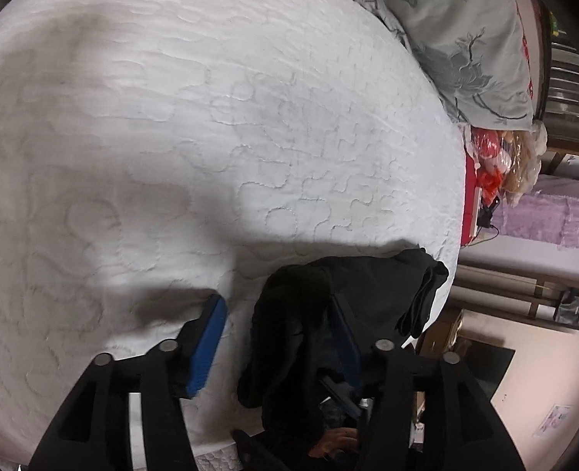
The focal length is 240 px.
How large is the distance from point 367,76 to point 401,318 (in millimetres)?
288

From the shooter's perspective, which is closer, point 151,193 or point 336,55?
point 151,193

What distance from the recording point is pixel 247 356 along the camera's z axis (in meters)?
0.131

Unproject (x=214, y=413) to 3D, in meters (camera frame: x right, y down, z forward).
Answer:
(-0.048, 0.119, 0.120)

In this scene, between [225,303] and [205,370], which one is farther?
[225,303]

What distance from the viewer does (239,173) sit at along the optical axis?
114 millimetres

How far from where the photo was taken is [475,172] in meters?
0.774

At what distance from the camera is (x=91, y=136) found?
0.216 ft

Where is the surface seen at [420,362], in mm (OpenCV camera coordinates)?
(48, 45, 67)

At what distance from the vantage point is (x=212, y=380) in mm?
117

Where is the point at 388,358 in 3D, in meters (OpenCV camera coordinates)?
(0.033, 0.041, 0.067)

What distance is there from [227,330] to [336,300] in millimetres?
61

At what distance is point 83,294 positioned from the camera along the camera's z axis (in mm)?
70

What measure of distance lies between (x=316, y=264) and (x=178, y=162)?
103 millimetres

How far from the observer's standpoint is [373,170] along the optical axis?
192 millimetres

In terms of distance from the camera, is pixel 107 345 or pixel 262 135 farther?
pixel 262 135

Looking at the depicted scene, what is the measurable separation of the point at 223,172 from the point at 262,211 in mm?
30

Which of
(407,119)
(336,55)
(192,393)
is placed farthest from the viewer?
(407,119)

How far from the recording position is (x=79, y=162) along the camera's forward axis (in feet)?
0.211

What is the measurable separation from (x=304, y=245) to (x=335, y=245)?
0.031 meters

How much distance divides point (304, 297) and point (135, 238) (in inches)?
3.42

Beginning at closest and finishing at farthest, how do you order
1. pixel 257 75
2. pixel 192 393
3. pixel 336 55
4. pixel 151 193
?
pixel 192 393 < pixel 151 193 < pixel 257 75 < pixel 336 55

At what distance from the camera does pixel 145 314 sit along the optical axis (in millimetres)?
90
